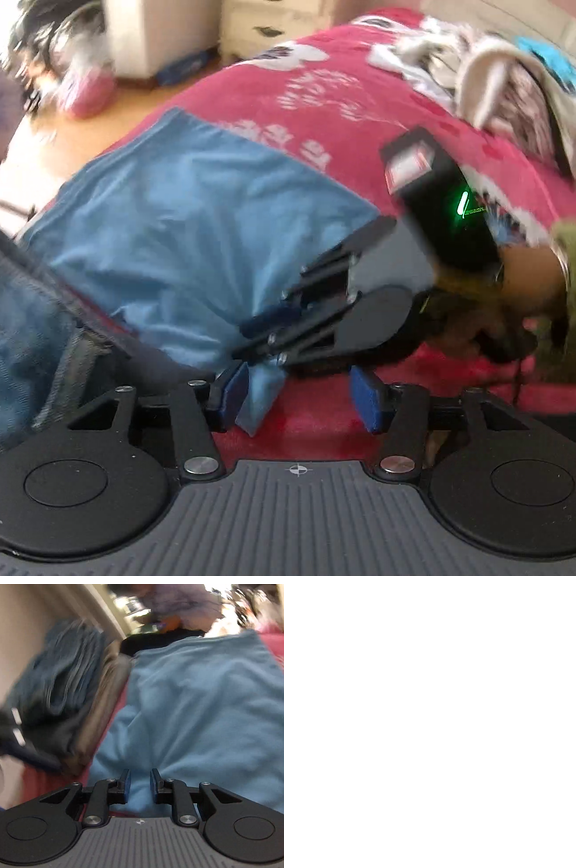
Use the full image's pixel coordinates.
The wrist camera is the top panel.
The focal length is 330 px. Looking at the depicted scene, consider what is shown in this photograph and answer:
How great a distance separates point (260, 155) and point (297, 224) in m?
0.086

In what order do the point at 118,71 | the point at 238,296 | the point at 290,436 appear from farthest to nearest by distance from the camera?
the point at 118,71, the point at 238,296, the point at 290,436

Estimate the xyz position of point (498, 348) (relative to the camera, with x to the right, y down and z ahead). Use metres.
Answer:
(0.132, 0.038, 0.175)

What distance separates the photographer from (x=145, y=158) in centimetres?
30.3

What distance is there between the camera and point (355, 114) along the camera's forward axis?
422 millimetres

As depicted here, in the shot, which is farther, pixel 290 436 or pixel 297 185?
pixel 297 185

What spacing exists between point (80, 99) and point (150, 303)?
148.2 cm

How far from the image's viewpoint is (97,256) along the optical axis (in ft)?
0.810

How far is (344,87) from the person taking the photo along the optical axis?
1.530 feet

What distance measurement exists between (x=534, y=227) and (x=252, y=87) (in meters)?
0.448

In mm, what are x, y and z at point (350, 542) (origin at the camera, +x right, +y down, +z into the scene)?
(9, 40, 40)

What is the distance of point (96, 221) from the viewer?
0.261 m

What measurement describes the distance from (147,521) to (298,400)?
0.626ft

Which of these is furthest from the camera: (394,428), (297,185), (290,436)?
(297,185)

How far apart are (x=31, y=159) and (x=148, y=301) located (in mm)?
1430

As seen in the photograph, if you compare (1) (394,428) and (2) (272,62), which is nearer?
(1) (394,428)

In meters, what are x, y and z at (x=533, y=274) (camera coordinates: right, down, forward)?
(0.146, -0.008, 0.158)

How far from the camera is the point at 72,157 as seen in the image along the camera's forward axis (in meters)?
1.049

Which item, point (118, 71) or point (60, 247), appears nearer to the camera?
point (60, 247)

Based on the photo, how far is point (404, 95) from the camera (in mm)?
495

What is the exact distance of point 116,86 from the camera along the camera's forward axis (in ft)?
4.272

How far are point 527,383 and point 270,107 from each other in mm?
446

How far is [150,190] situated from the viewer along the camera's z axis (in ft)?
0.942
